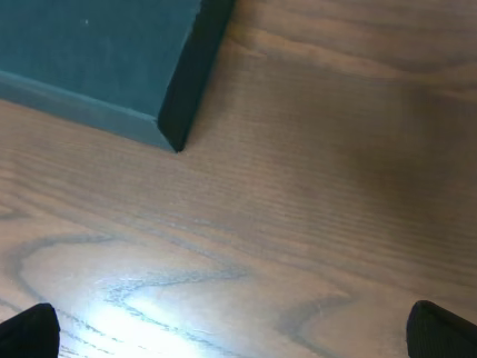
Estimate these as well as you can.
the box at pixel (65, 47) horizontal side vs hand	Left.
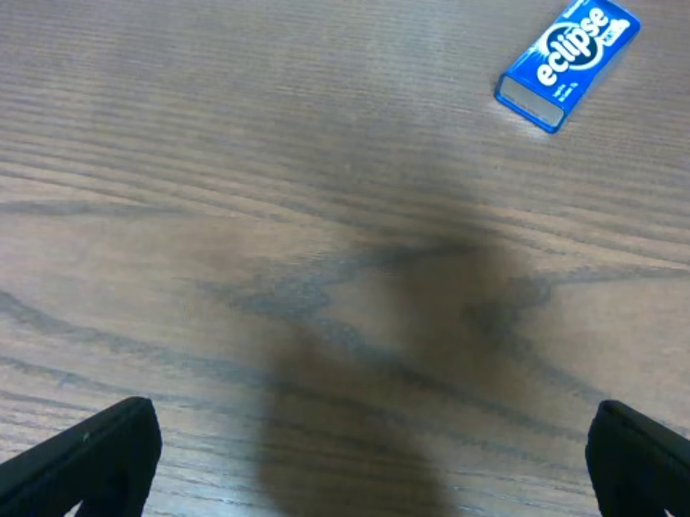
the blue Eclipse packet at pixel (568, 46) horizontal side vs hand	Right.
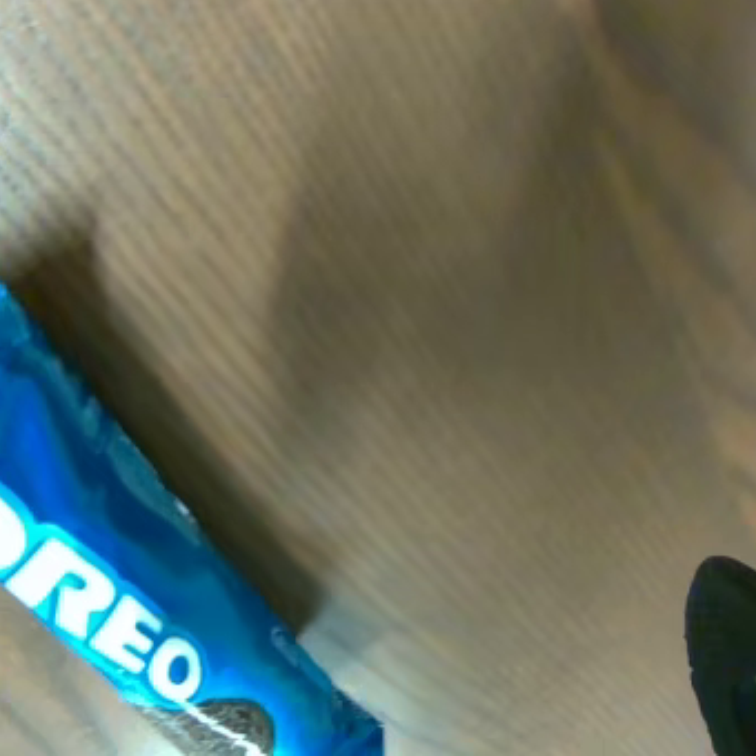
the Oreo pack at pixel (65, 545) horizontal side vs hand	Left.
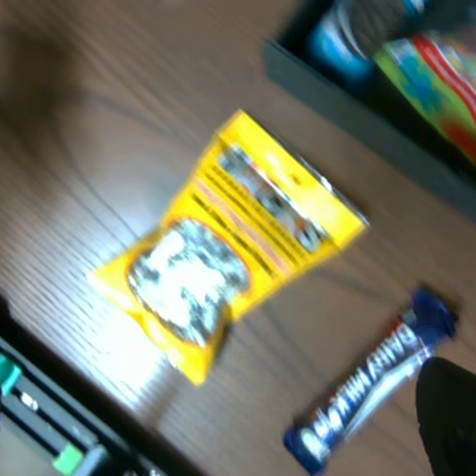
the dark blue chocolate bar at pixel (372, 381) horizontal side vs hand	Right.
